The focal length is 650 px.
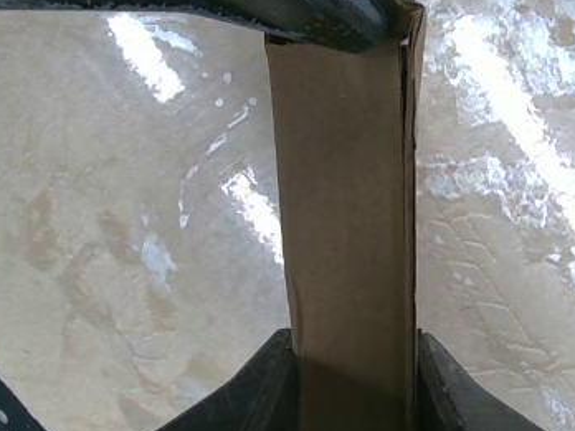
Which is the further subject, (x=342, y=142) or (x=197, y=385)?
(x=197, y=385)

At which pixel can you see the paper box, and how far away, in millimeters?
[347,192], 114 millimeters

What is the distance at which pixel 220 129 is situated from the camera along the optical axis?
8.02 inches

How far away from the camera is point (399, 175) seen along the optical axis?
0.111 meters

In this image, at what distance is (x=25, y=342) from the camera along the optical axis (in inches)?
8.92

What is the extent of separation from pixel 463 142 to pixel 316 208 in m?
0.092

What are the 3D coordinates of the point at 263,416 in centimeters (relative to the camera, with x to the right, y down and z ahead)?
(-0.3, 2.9, 9.1)

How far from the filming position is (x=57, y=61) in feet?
0.682

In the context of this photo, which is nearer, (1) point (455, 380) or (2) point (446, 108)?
(1) point (455, 380)

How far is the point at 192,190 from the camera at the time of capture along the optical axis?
0.208 meters

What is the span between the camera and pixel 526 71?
186 millimetres

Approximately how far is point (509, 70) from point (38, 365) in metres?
0.181

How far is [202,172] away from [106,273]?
4.7 cm

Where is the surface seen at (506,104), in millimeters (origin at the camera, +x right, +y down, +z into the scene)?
(65, -33, 189)

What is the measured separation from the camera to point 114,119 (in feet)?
0.684

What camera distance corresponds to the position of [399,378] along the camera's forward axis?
0.384 ft

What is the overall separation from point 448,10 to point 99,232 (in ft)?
0.416

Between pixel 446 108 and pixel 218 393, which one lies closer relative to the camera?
pixel 218 393
